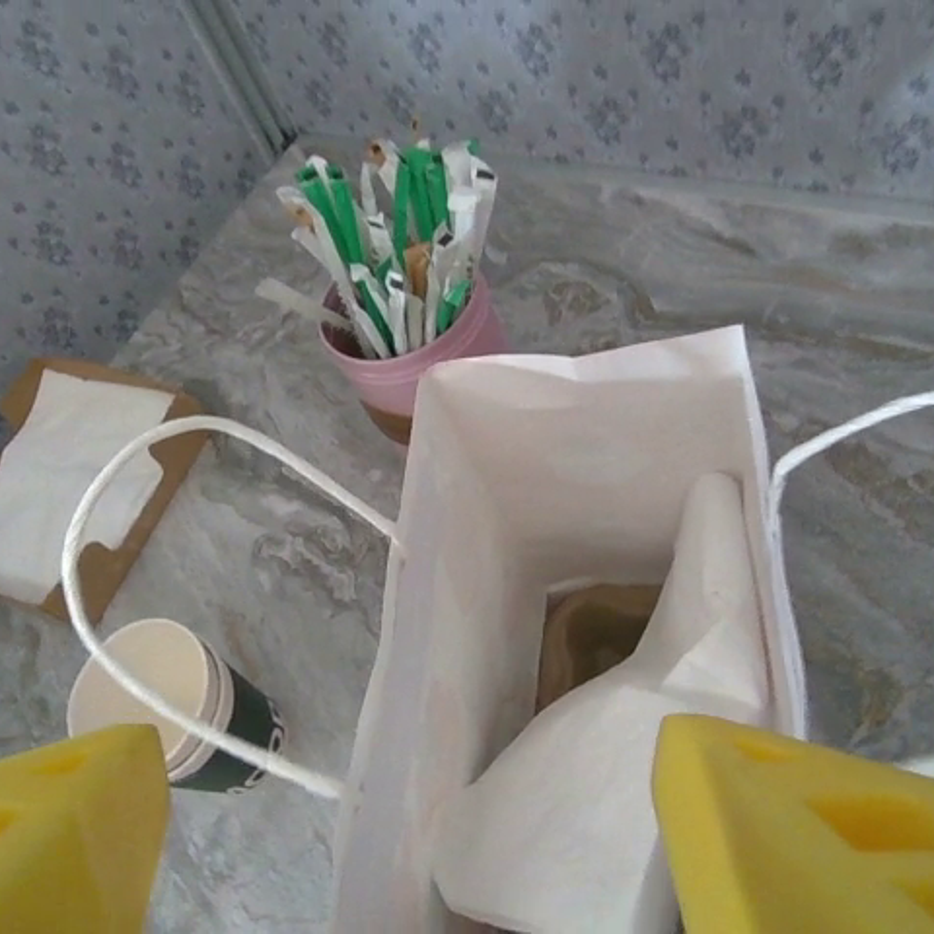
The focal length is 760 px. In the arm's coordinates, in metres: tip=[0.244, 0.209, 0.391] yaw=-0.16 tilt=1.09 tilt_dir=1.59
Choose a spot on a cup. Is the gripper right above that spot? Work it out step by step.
Cup: at (162, 652)
Where the gripper would land: (590, 891)
Error right in the picture ~ -0.230 m
Error up in the picture ~ 0.140 m
Picture right, in the arm's axes = (cos(yaw), sin(yaw)) = (cos(-0.16), sin(-0.16)) = (0.987, -0.159)
Picture up, in the arm's axes = (-sin(yaw), cos(yaw)) = (0.159, 0.987)
Move = error right * picture right + error up * picture up = -0.230 * (0.987, -0.159) + 0.140 * (0.159, 0.987) = (-0.205, 0.175) m
New position = tip + move = (0.244, 0.209) + (-0.205, 0.175) = (0.039, 0.384) m
Distance to move = sqrt((-0.205)**2 + 0.175**2) = 0.270 m
Lined up (within 0.02 m)? 0.270 >= 0.02, so no
